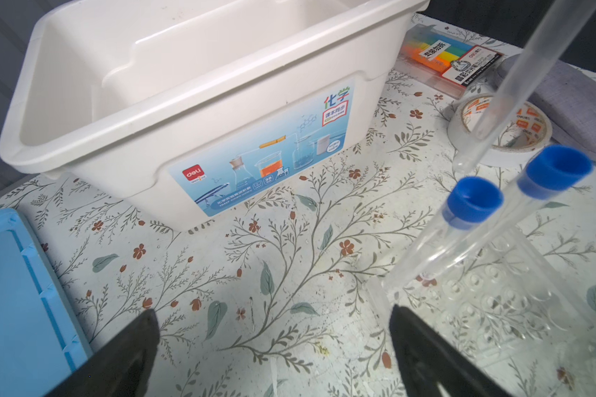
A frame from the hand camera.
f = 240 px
Determine whether the gripper fingers lie to the left or right of the tape roll in image coordinates.
A: right
B: left
B
If a person carried the tape roll to the blue lid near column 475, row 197, would they be moving it farther from the camera or closer to the camera?
A: farther
B: closer
B
Determine whether the blue lid lies to the left or right of the gripper fingers in image coordinates.
A: right
B: left
A
Does the tape roll need to move down or up in the image so that it reaches the blue lid?
A: down
B: up
A
